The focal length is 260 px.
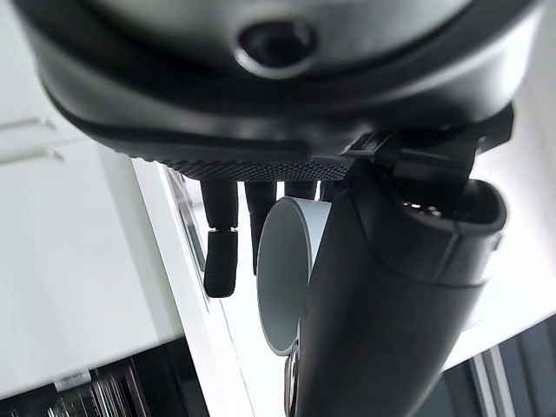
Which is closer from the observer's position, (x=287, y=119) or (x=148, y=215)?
(x=287, y=119)

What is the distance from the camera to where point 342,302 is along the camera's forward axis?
0.07m

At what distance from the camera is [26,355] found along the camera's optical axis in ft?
1.47

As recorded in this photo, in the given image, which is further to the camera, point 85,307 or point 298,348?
point 85,307

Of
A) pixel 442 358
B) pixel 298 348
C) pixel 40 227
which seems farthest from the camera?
pixel 40 227

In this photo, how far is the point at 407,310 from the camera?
61 millimetres

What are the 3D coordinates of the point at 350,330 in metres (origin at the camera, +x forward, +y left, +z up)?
(0.069, -0.016, -0.029)

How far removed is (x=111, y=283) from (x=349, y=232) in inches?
21.85

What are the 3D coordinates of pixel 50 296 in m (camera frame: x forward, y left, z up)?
(0.463, 0.422, -0.137)

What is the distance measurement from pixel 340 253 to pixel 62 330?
603mm

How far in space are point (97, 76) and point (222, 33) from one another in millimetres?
24

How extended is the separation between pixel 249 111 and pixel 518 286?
145.6cm

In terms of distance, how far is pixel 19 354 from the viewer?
44.7cm

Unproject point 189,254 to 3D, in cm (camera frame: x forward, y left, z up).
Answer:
(50.0, 19.0, -6.8)

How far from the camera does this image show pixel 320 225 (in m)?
0.11

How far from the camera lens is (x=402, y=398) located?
0.07 m

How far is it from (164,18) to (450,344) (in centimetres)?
9.0

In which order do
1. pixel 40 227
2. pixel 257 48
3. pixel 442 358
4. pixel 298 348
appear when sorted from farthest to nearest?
pixel 40 227, pixel 298 348, pixel 442 358, pixel 257 48

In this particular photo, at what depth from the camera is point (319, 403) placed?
0.08 metres

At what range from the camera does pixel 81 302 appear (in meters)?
0.47

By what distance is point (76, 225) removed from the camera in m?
0.48

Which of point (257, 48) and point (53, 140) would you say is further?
point (53, 140)

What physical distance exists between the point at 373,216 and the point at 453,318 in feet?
0.10
